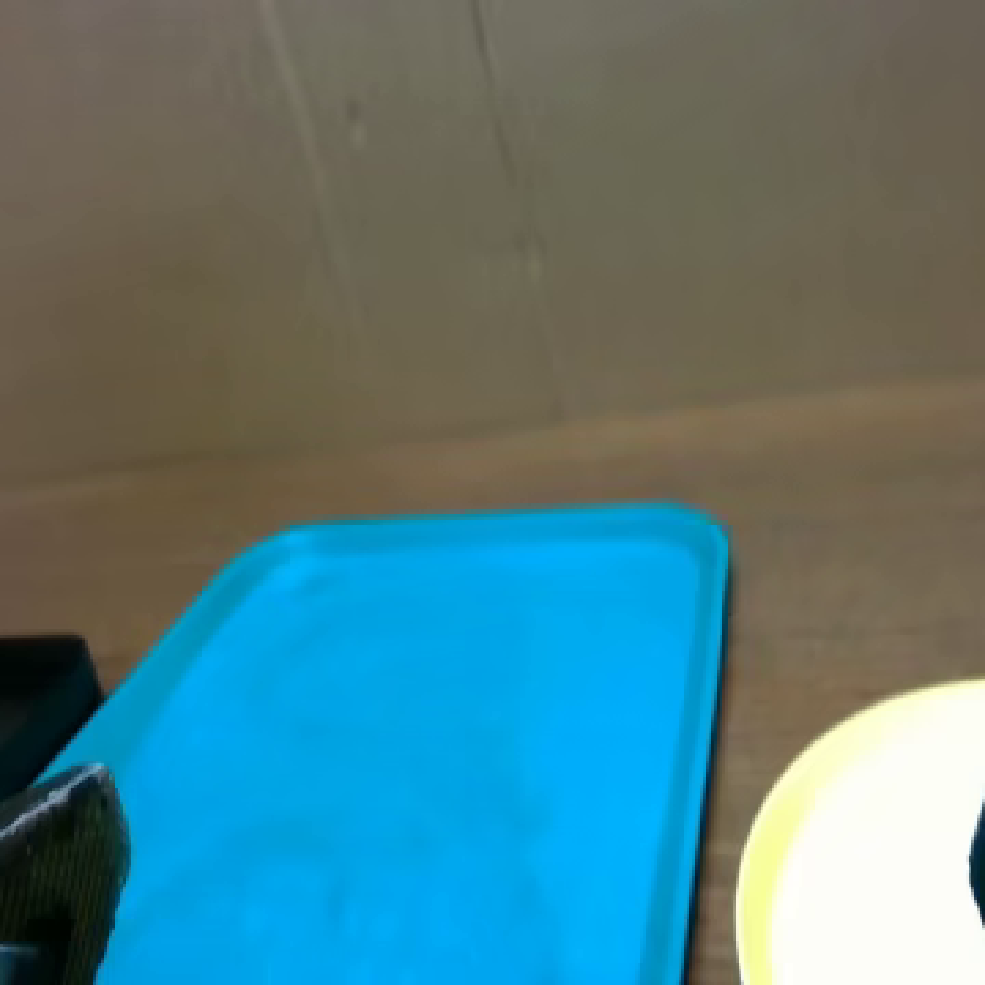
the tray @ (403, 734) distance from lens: 15.6 inches
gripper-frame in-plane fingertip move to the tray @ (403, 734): left 2.5 inches and down 7.6 inches
